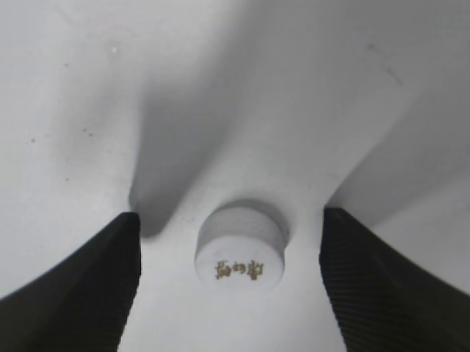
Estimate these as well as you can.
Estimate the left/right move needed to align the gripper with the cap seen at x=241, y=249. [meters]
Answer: Should be 0.002 m to the right.
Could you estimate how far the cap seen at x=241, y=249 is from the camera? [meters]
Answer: Roughly 0.111 m.
